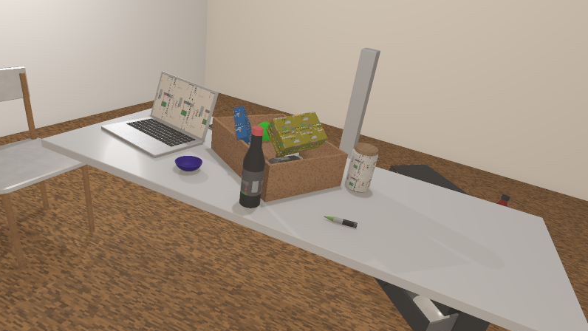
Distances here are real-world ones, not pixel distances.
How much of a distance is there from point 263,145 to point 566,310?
1.068m

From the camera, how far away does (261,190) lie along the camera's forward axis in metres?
1.064

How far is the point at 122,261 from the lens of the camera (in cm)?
191.9

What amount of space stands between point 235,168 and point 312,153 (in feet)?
0.966

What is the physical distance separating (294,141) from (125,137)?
24.30 inches

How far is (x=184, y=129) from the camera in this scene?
1402 mm

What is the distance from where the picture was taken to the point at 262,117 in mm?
1397

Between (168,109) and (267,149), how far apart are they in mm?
430

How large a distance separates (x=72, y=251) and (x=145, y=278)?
1.469 feet

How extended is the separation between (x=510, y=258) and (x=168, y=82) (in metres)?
1.337

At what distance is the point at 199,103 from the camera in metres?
1.366

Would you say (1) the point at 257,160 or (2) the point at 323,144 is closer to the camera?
(1) the point at 257,160

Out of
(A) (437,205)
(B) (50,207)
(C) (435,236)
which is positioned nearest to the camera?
(C) (435,236)

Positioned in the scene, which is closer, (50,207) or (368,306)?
(368,306)

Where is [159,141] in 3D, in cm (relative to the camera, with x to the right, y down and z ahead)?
(-47.9, -8.6, 129.8)

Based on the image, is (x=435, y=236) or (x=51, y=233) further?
(x=51, y=233)

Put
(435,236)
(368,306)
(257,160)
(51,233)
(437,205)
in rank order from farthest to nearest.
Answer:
1. (51,233)
2. (368,306)
3. (437,205)
4. (435,236)
5. (257,160)

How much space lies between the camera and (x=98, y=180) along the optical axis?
258.9cm

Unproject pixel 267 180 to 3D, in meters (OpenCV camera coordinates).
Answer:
(-0.075, 0.043, 1.027)

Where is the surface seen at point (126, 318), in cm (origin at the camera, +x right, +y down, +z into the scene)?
(-74.8, 68.3, 161.0)

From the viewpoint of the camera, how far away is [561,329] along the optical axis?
0.764 meters

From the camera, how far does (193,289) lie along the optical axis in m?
1.814

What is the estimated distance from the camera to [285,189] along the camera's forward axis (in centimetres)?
108.2
